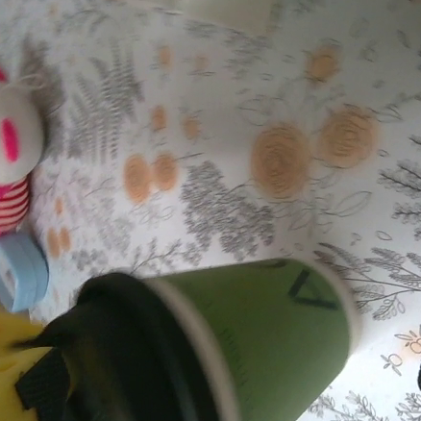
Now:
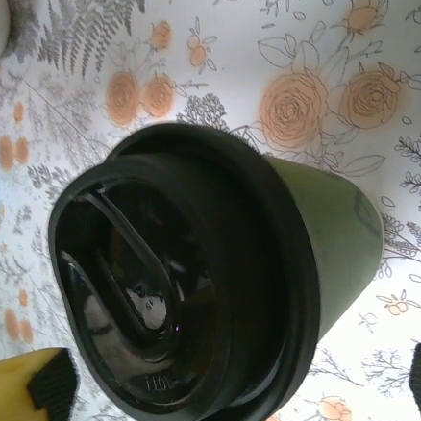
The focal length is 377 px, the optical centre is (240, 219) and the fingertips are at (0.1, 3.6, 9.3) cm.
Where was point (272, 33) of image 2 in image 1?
[247, 96]
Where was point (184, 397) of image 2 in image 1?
out of view
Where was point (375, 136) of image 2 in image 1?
[357, 173]
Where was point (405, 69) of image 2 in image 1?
[370, 105]
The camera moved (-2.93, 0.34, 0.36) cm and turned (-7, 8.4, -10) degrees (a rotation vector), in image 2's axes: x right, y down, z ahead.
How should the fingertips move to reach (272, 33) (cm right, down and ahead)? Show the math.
Same point in image 1: (247, 96)
Lens distortion: small
With the camera's turn undone = (247, 96) rotated by (7, -8.4, 10) degrees = (217, 41)
Disparity in x = 217 - 272 = -55 px
Pixels from centre = 217 - 240 = -23 px
Depth = (focal length * move right - pixels from centre * move ahead) / disparity = (377 * (-2.93) - (-23) * 0.36) / (-55) = (-1104.61 - (-8.28)) / (-55) = -1096.33 / (-55) = 19.9 cm
Right of the camera = (x - centre x) * depth / focal length = (272 - 240) * 19.9 / 377 = 1.7 cm
Down from the camera = (y - centre y) * depth / focal length = (33 - 219) * 19.9 / 377 = -9.8 cm
From the fingertips = (right, down, depth) - fingertips = (1.7, -9.8, 19.9) - (0.1, 3.6, 9.3) = (1.6, -13.4, 10.6) cm
Between the fingers? no
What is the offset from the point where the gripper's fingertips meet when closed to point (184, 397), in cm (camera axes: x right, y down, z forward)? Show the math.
Same point in image 1: out of view, so can't triangulate
Estimated depth: about 9.5 cm
Right of the camera = (x - centre x) * depth / focal length = (184 - 240) * 9.5 / 377 = -1.4 cm
Down from the camera = (y - centre y) * depth / focal length = (397 - 219) * 9.5 / 377 = 4.5 cm
From the fingertips = (right, down, depth) - fingertips = (-1.4, 4.5, 9.5) - (0.1, 3.6, 9.3) = (-1.5, 0.9, 0.2) cm
Between the fingers? yes
